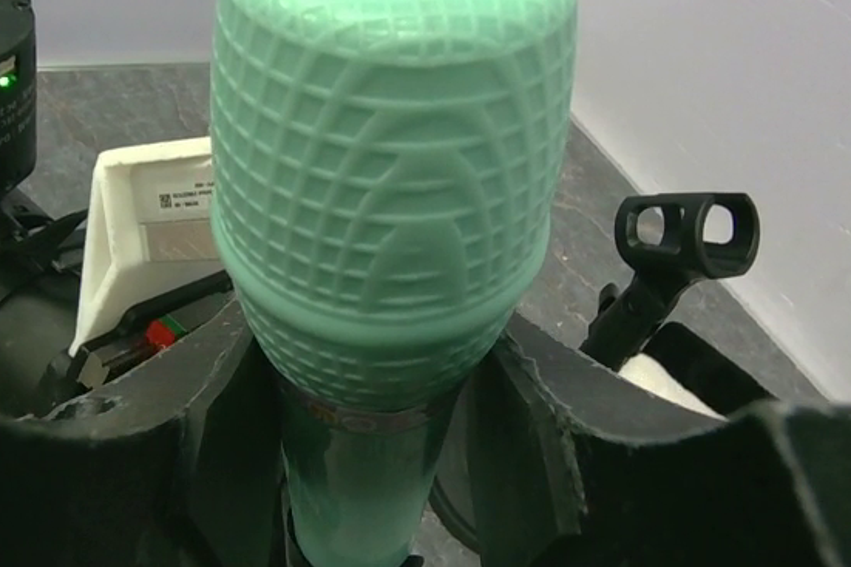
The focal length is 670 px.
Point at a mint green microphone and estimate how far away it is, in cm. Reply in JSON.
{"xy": [396, 48], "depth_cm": 5.9}
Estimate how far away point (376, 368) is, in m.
0.084
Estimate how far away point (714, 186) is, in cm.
65.7
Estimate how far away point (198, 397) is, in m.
0.078
